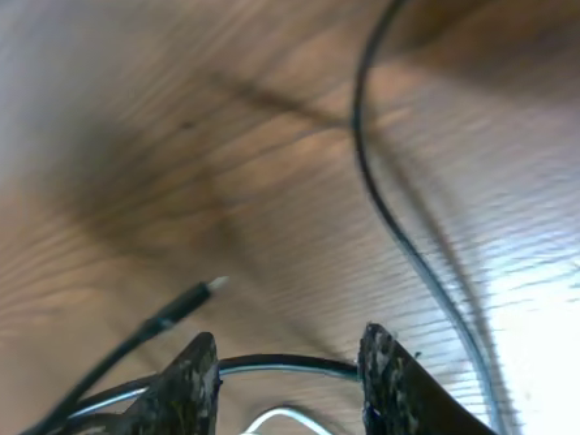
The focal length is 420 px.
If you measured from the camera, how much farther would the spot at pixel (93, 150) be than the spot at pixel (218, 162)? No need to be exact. 0.06 metres
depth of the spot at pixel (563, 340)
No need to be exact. 0.17 metres
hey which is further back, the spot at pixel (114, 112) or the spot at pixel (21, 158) The spot at pixel (21, 158)
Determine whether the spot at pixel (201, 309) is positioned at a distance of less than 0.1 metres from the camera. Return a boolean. False
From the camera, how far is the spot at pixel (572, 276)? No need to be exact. 0.16 metres
